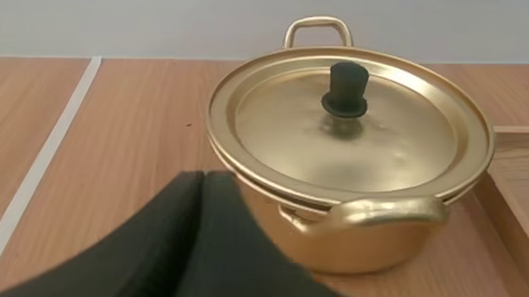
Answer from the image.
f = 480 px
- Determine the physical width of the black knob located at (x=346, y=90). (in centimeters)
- Looks like 2.1 centimeters.
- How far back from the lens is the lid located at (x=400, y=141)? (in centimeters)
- The lid located at (x=400, y=141) sits about 27.0 centimeters away.
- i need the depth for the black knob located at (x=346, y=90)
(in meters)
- That's 0.278 meters.
